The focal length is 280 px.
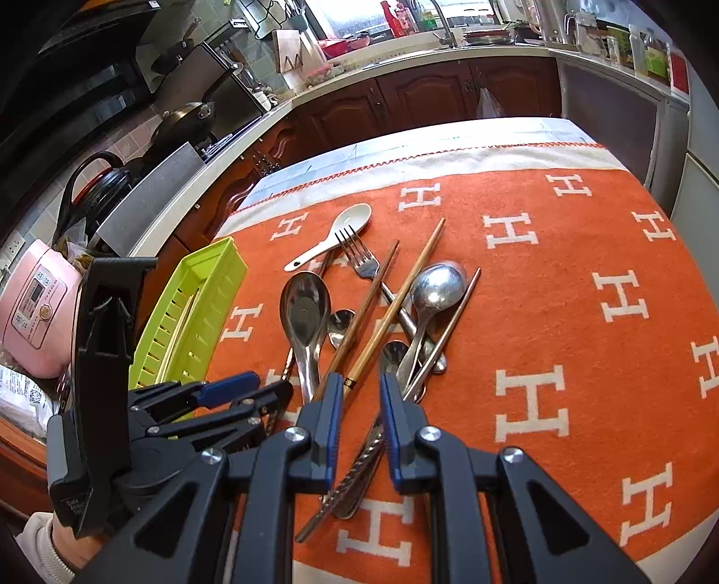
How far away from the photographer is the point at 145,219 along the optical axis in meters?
0.411

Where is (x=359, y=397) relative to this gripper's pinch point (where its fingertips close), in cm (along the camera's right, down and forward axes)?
(-0.2, 2.2, 4.7)

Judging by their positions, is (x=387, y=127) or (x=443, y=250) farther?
(x=387, y=127)

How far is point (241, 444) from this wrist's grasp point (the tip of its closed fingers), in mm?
65

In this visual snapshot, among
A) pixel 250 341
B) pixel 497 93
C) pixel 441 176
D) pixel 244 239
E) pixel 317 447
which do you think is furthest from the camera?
pixel 497 93

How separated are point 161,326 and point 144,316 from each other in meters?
0.152

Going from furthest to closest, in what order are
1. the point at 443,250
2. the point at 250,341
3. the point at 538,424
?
the point at 250,341
the point at 443,250
the point at 538,424

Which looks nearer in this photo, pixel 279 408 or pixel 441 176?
pixel 279 408

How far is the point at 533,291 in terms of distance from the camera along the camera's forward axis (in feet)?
0.558

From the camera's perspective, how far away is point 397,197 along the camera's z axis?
293mm

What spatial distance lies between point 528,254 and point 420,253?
9.3 cm

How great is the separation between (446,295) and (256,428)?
14.4 centimetres

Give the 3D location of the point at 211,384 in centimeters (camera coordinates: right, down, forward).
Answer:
(-11.0, 5.6, 17.6)

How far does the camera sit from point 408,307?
0.666ft

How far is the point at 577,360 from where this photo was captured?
0.429 feet

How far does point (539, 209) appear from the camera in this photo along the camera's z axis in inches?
8.20

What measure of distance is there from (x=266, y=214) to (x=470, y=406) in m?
0.392

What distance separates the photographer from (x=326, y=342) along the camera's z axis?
21.4cm

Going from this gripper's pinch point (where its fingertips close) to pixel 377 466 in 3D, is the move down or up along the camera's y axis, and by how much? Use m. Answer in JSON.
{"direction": "down", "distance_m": 0.057}

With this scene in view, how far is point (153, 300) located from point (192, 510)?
19.65 inches

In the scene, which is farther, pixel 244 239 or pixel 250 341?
pixel 244 239

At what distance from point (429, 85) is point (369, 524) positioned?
1186mm

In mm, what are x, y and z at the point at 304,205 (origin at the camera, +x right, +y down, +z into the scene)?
(-81, -148, 367)

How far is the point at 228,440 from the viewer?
4.14 inches

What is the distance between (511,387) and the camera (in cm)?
14.3

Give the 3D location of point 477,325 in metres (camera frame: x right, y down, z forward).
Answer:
(0.079, 0.011, 0.175)

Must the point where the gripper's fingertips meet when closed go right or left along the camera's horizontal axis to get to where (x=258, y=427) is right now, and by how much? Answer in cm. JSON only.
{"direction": "left", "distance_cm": 5.1}
